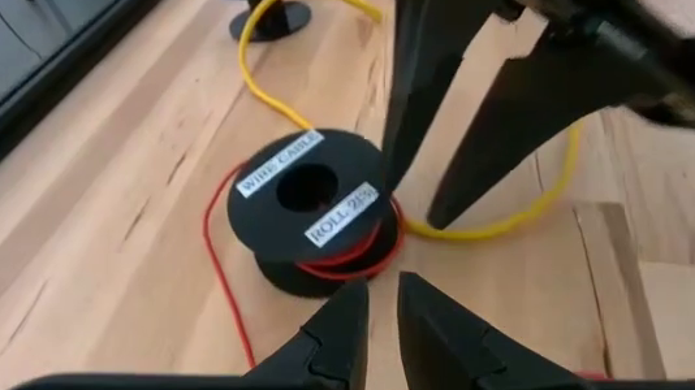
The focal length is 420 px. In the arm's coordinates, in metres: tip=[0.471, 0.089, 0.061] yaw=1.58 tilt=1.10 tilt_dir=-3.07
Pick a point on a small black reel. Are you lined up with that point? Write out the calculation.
Small black reel: at (289, 196)
Where the gripper would land, going straight down: (396, 383)
Gap right in the image ≈ -0.038 m
Gap up in the image ≈ 0.069 m
Image right, in the arm's axes = (cos(yaw), sin(yaw)) = (cos(1.58), sin(1.58)) = (-0.009, 1.000)
Image up, in the arm's axes = (-sin(yaw), cos(yaw)) = (-1.000, -0.009)
Move = gap right × image right + gap up × image up = -0.038 × (-0.009, 1.000) + 0.069 × (-1.000, -0.009) = (-0.069, -0.039) m
Target = tip + move = (0.471, 0.089) + (-0.069, -0.039) = (0.402, 0.050) m
Distance to move = √((-0.069)² + (-0.039)²) = 0.079 m
Lined up (within 0.02 m)? 0.079 ≥ 0.02, so no
